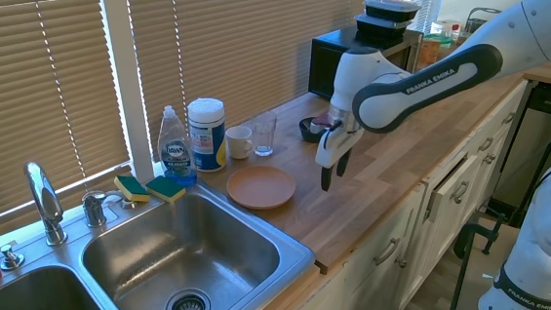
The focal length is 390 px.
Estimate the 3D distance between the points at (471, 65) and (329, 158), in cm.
33.6
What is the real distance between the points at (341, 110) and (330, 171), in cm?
15.5
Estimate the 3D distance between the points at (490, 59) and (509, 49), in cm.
3.5
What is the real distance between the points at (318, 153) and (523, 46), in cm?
41.9
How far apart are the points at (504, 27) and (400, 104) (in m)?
0.20
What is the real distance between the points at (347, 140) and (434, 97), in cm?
27.2
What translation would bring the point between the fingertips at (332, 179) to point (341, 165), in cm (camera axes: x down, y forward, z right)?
-3.7, 1.3, 2.9
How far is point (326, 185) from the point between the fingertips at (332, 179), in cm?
5.0
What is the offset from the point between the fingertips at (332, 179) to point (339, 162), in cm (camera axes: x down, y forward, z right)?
-4.5, 1.3, 2.4
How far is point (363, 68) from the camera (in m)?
0.82
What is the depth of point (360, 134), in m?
1.00
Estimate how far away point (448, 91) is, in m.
0.68
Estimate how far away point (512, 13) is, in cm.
63.9
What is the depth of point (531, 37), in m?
0.62
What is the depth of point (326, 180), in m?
0.96
